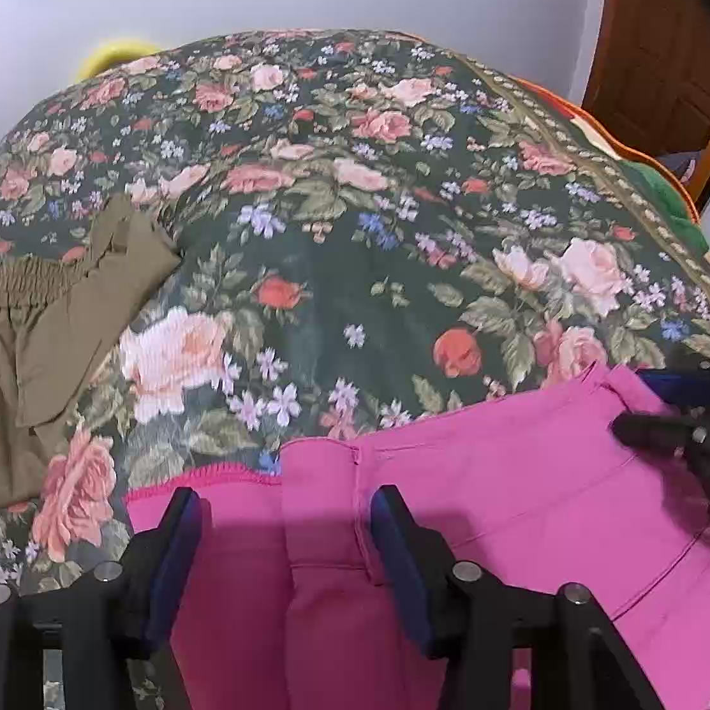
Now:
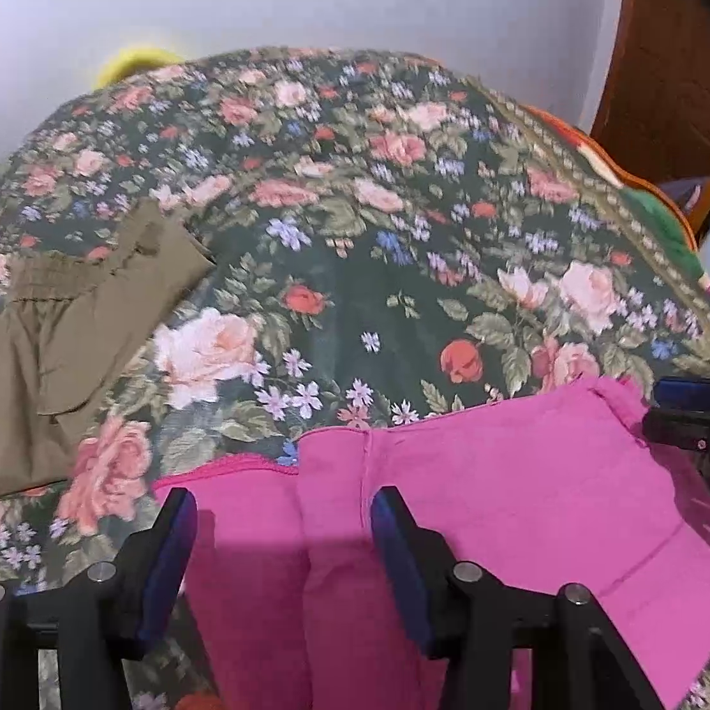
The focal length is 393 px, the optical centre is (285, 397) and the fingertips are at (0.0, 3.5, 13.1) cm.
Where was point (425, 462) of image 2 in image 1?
[418, 469]
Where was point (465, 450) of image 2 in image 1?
[462, 453]
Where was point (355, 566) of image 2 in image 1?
[341, 585]
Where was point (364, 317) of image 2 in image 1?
[346, 312]
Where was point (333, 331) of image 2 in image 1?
[312, 323]
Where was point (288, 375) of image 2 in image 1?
[262, 378]
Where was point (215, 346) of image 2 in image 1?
[183, 350]
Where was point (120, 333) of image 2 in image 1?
[93, 338]
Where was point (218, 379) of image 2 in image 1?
[185, 387]
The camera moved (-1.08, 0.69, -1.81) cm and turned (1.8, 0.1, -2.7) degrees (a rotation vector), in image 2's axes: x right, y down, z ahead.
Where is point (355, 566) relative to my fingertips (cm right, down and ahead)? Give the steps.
Match in image 1: (341, 585)
Lens distortion: too large to triangulate
Depth ≈ 11.8 cm
Right of the camera ≈ 2.3 cm
Down from the camera ≈ 5.5 cm
From the fingertips = (right, down, depth) - fingertips = (2.3, 5.5, 11.8) - (0.0, 3.5, 13.1) = (2.3, 2.0, -1.3) cm
Between the fingers? maybe
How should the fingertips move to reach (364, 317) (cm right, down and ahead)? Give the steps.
Match in image 1: (346, 312)
Lens distortion: small
With the camera's turn undone = (346, 312) rotated by (-1.8, -0.1, 2.7) degrees = (349, 328)
Shift in x = 349 - 364 = -15 px
Pixels from centre = 349 - 285 = 64 px
Depth = (focal length · move right - pixels from centre · move ahead) / shift = (393 · (-1.08) - 64 · (-1.81)) / (-15) = (-424.44 - (-115.84)) / (-15) = -308.6 / (-15) = 20.6 cm
Right of the camera ≈ 4.3 cm
Down from the camera ≈ -4.3 cm
From the fingertips = (right, down, depth) - fingertips = (4.3, -4.3, 20.6) - (0.0, 3.5, 13.1) = (4.3, -7.8, 7.5) cm
Between the fingers? no
